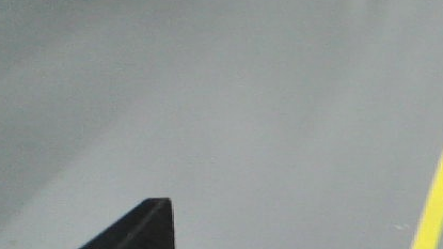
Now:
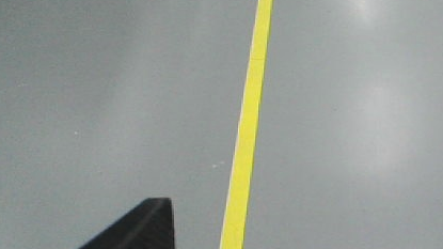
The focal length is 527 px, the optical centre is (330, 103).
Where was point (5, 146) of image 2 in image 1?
[214, 143]
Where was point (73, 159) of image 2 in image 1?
[267, 175]
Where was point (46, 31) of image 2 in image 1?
[271, 38]
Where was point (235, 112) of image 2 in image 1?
[430, 172]
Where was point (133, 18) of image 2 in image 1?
[350, 43]
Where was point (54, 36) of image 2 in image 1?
[277, 45]
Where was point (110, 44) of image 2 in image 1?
[324, 65]
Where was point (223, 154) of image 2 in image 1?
[409, 216]
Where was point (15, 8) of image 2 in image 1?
[250, 8]
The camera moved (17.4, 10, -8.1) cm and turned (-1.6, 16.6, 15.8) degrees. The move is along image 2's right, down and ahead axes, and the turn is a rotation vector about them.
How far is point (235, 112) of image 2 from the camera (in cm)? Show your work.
Same point in image 1: (430, 172)
Lens distortion: small
Without the rotation = (430, 172) rotated by (1.6, -16.6, -15.8) degrees = (291, 148)
Shift in x = 291 - 235 = 56 px
Pixels from centre = 291 - 330 = -39 px
Depth = (focal length * move right - pixels from centre * move ahead) / shift = (527 * 17.4 - (-39) * (-8.1)) / 56 = (9169.8 - 315.9) / 56 = 8853.9 / 56 = 158.1 cm
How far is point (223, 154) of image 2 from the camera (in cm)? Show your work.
Same point in image 1: (409, 216)
Lens distortion: small
Without the rotation = (409, 216) rotated by (1.6, -16.6, -15.8) degrees = (283, 195)
Shift in x = 283 - 223 = 60 px
Pixels from centre = 283 - 330 = -47 px
Depth = (focal length * move right - pixels from centre * move ahead) / shift = (527 * 17.4 - (-47) * (-8.1)) / 60 = (9169.8 - 380.7) / 60 = 8789.1 / 60 = 146.5 cm
